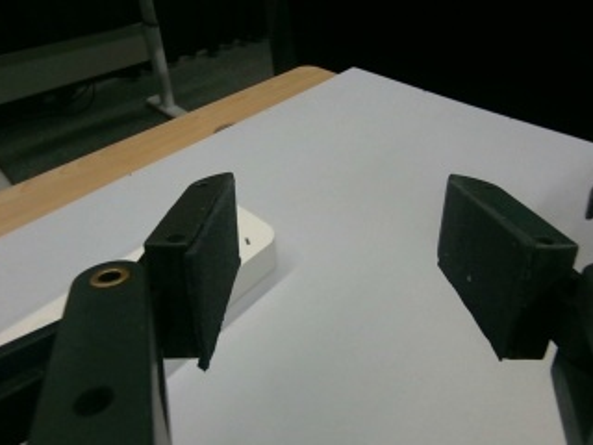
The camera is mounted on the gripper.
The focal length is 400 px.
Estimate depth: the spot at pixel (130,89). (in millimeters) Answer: About 2212 mm
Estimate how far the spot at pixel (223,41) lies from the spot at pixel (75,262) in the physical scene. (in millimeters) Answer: About 2770 mm
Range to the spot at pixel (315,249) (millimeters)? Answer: About 341 mm
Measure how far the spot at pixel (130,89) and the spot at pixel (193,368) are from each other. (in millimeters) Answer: About 2272 mm
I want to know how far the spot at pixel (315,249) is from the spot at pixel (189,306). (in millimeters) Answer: About 264 mm
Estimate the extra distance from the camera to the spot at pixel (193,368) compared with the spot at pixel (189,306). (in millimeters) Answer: About 181 mm
